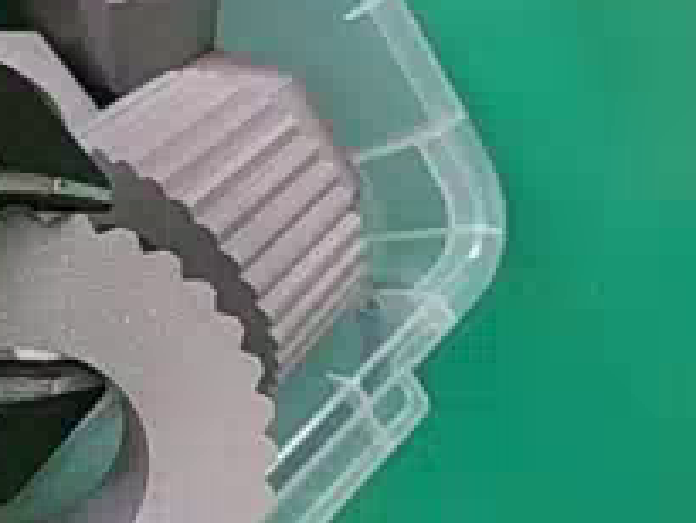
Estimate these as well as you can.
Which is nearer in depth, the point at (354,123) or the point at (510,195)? point at (354,123)
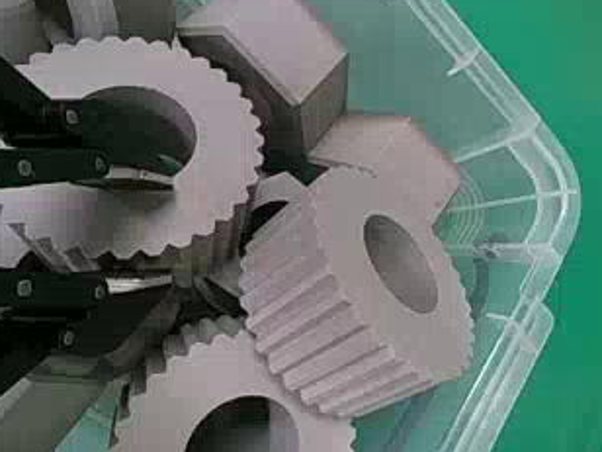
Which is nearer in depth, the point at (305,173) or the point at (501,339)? point at (501,339)
